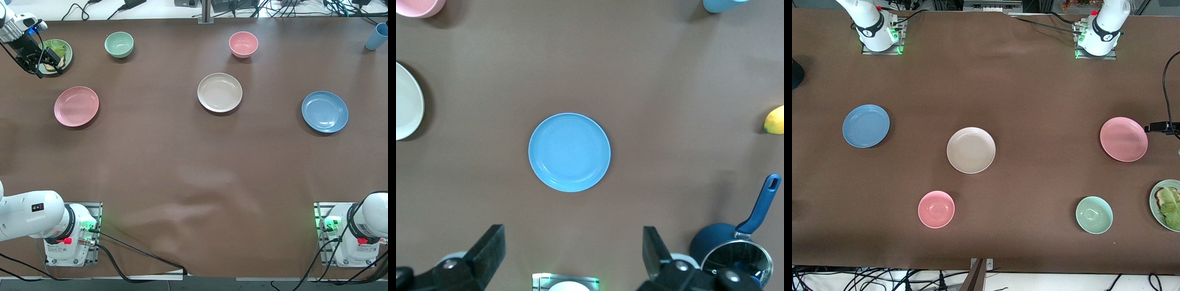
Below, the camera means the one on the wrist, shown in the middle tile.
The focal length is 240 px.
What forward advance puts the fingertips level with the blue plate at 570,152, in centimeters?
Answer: 42.4 centimeters
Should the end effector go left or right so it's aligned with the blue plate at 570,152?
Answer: left
